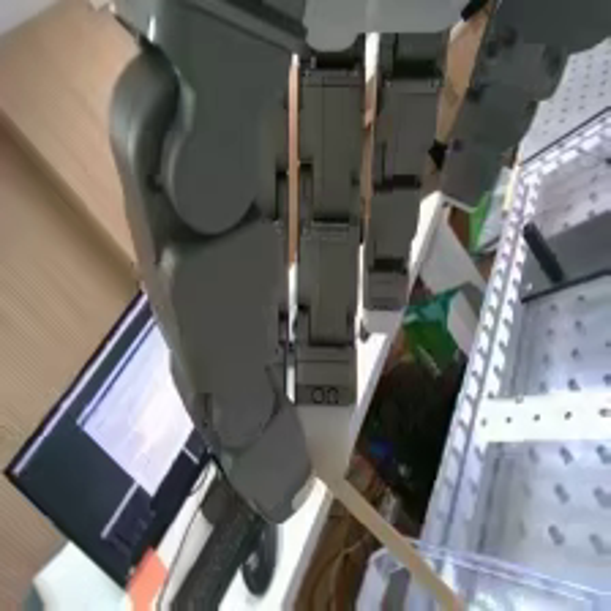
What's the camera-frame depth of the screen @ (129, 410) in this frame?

Estimated at 0.85 meters.

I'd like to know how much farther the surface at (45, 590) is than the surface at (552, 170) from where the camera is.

It's 1.15 meters deeper.

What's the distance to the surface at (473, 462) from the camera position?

I'd say 0.34 meters.

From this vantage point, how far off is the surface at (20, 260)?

That's 2.21 meters.

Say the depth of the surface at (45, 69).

Maybe 2.27 meters.

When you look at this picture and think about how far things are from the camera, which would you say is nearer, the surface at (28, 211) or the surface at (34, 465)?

I'd say the surface at (34, 465).

